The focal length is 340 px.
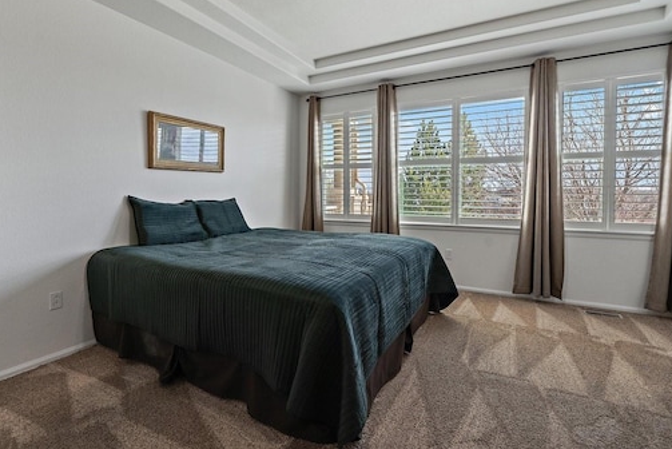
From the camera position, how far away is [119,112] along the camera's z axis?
263 cm

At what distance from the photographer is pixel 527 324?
299cm

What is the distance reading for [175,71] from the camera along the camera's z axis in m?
3.03

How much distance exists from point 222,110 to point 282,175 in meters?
1.31

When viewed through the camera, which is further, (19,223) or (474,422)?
(19,223)

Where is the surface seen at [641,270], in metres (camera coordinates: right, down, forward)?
(2.83, 0.41, 3.27)

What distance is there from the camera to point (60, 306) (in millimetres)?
2328

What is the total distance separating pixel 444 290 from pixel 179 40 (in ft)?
10.8

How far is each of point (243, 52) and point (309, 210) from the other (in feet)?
7.23

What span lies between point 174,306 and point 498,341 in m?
2.29

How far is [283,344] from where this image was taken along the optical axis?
1538 mm

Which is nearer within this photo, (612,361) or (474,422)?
(474,422)

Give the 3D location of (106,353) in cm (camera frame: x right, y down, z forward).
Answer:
(-160, 89, 239)

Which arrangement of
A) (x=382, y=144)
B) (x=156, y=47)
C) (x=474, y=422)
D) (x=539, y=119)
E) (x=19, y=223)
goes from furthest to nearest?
1. (x=382, y=144)
2. (x=539, y=119)
3. (x=156, y=47)
4. (x=19, y=223)
5. (x=474, y=422)

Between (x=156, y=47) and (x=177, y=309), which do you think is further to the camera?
(x=156, y=47)

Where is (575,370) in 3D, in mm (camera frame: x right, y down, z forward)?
(1481, 899, 2221)

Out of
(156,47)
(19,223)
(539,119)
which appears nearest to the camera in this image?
(19,223)

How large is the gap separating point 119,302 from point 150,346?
360 millimetres

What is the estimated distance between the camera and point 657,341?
8.74ft

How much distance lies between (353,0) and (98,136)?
231cm

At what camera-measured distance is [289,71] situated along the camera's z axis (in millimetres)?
3948

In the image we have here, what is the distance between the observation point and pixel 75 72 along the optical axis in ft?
7.60

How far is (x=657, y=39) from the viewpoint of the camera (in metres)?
3.05
